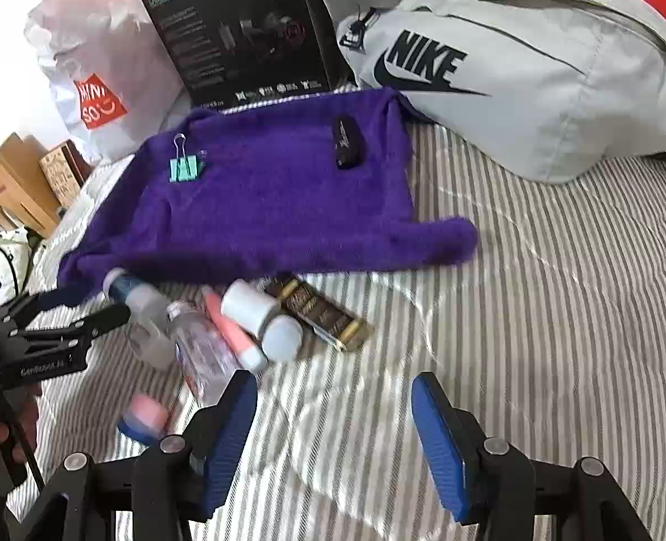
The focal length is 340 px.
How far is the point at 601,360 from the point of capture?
170mm

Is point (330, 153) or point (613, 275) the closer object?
point (613, 275)

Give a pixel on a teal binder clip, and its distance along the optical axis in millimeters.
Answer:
[185, 169], 361 millimeters

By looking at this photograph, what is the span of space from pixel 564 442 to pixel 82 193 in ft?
2.26

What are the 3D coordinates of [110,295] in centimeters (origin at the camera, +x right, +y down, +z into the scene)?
(-19.5, 1.9, 25.6)

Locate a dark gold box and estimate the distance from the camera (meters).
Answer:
[321,315], 0.227 meters

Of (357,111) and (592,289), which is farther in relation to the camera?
(357,111)

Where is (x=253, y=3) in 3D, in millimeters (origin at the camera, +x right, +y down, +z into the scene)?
(-95, -324, 313)

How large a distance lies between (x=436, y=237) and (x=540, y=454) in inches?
5.86

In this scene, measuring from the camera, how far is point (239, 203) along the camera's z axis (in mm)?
317

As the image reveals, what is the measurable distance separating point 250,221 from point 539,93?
26.2 cm

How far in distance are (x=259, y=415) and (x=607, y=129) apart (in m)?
0.33

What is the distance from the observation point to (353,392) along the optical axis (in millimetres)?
201

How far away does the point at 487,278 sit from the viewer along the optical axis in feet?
0.73

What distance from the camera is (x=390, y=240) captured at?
0.21 metres

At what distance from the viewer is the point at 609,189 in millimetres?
242

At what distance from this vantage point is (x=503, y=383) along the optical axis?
0.595ft

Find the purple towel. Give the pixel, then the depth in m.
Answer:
[271, 202], 0.306 m

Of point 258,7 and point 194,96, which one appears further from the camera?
point 194,96

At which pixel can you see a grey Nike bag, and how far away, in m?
[522,68], 0.193 m

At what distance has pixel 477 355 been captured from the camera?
0.642ft

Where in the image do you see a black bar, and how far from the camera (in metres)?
[347,143], 0.312 metres
